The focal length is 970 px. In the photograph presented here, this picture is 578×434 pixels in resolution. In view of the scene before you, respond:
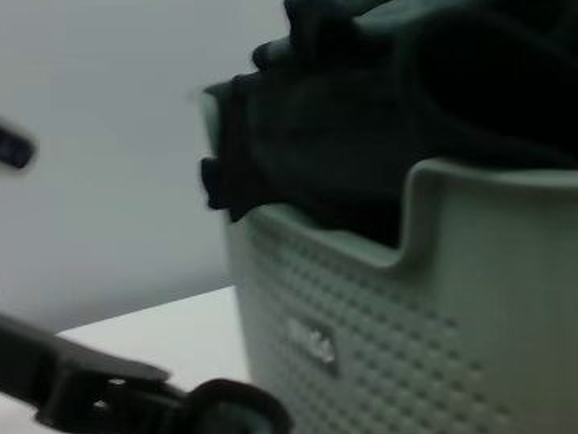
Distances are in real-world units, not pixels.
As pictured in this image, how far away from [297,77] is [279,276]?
0.291ft

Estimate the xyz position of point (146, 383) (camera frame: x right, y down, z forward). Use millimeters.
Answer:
(-62, 72, 424)

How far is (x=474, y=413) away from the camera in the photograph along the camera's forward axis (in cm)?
30.2

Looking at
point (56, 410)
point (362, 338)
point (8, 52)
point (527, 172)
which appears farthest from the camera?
point (8, 52)

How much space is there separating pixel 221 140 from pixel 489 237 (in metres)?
0.195

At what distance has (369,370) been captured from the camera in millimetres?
357

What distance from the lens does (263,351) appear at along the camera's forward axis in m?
0.484

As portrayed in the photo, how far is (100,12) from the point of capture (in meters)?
0.733

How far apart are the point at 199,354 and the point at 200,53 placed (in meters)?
0.240

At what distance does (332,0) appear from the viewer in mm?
437

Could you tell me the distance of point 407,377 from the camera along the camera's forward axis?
1.089ft

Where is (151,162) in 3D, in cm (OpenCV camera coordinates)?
(-11.1, -4.4, 78.1)

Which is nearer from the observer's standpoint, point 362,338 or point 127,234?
point 362,338

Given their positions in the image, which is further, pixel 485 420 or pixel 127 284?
pixel 127 284

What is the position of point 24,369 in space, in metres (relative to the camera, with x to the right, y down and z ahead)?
(-0.117, 0.067, 0.435)

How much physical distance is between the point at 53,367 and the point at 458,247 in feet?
0.721

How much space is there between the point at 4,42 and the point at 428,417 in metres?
0.502

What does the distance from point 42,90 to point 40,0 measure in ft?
0.220

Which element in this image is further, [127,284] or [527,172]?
[127,284]

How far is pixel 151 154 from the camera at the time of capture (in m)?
0.779

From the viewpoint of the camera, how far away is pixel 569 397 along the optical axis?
0.883 feet

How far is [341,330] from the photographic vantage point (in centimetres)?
37.1

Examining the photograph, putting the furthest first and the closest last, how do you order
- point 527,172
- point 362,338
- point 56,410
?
point 56,410
point 362,338
point 527,172
